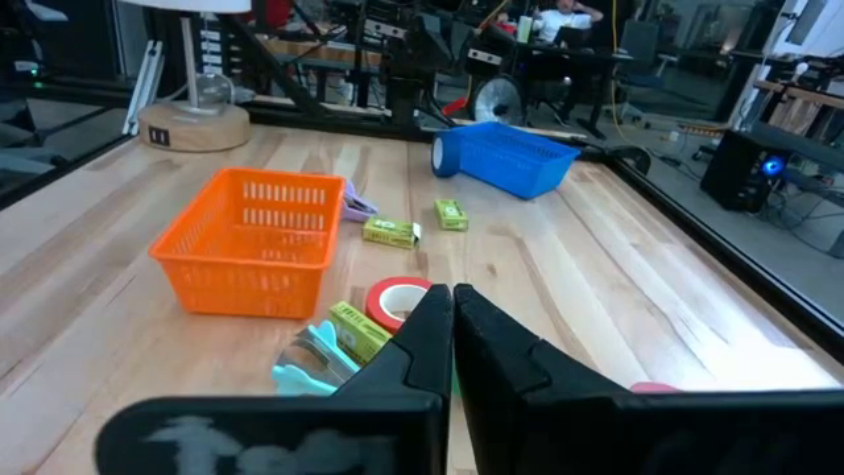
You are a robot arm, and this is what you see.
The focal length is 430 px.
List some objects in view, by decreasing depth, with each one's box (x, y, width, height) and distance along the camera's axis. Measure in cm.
1. office chair: [617, 20, 48, 101]; 424.1 cm
2. black computer tower: [700, 131, 87, 81]; 299.2 cm
3. blue tape roll: [431, 132, 29, 46]; 57.2 cm
4. table lamp: [123, 0, 128, 152]; 54.6 cm
5. blue plastic basket: [433, 123, 147, 76]; 53.8 cm
6. green small box: [434, 199, 34, 32]; 45.7 cm
7. purple clamp: [343, 179, 34, 44]; 45.0 cm
8. green small box: [363, 216, 59, 33]; 41.1 cm
9. orange plastic basket: [149, 168, 195, 151]; 39.6 cm
10. red tape roll: [365, 277, 68, 57]; 32.4 cm
11. green small box: [330, 301, 62, 64]; 28.0 cm

